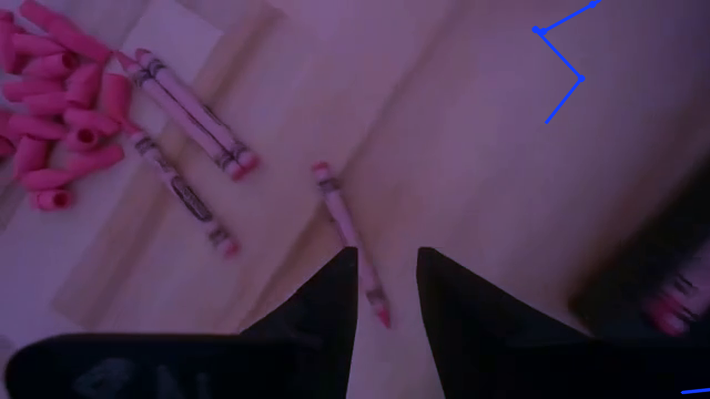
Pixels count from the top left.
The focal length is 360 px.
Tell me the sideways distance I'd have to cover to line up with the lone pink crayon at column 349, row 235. left by 1.4cm
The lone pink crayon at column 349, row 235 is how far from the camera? 18.5cm
